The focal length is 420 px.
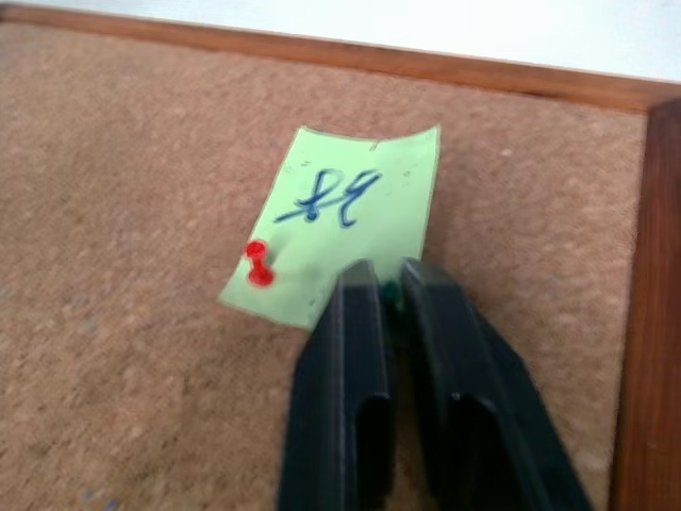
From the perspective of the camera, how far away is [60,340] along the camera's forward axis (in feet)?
0.36

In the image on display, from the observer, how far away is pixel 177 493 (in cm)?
8.3

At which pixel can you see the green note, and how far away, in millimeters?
(346,217), 124 millimeters

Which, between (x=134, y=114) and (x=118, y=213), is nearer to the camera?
(x=118, y=213)

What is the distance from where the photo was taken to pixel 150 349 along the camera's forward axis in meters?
0.10

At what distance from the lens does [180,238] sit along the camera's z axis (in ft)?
0.42

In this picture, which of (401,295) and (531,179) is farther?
(531,179)

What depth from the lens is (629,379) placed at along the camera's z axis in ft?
0.29

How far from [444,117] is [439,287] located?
8.8 centimetres

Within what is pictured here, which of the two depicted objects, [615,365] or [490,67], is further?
[490,67]

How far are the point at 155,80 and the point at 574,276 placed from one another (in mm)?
187

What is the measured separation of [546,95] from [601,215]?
2.38 inches

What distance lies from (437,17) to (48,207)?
0.19 m

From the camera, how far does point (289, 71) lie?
18.3 cm

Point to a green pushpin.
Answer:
[392, 297]

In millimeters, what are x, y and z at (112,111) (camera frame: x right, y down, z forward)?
(-95, -61, 178)

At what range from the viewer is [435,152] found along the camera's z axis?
0.453ft

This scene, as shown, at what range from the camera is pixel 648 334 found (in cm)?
9.4

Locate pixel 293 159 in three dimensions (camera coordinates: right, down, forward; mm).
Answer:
(-14, -33, 145)
